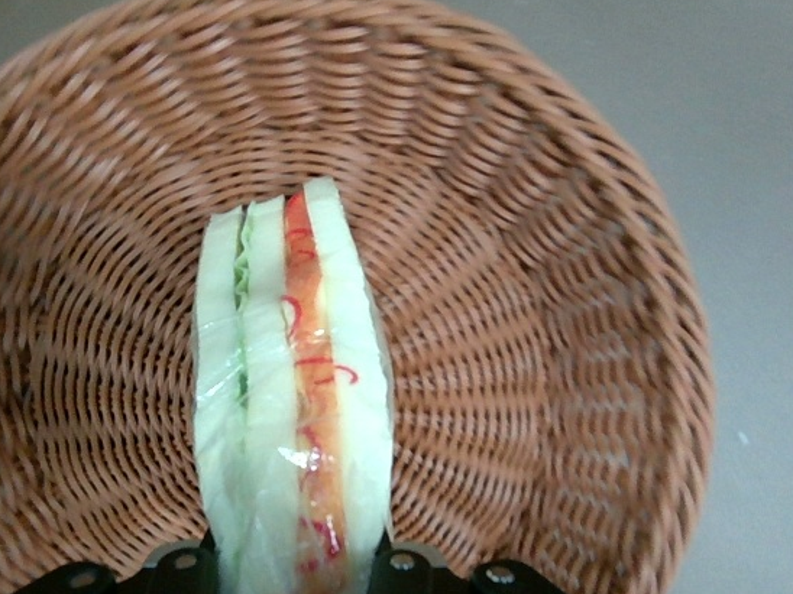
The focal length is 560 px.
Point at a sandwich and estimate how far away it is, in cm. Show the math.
Position in the image: (294, 401)
Opposite edges: (194, 426), (392, 426)
Size in pixels = 392 - 194 = 198 px
Real size: about 5.0 cm
Distance from the camera = focal length * real size / size in pixels = 560 * 5.0 / 198 = 14.1 cm
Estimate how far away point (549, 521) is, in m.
0.225
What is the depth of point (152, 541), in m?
0.232
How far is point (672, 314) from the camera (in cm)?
18.5
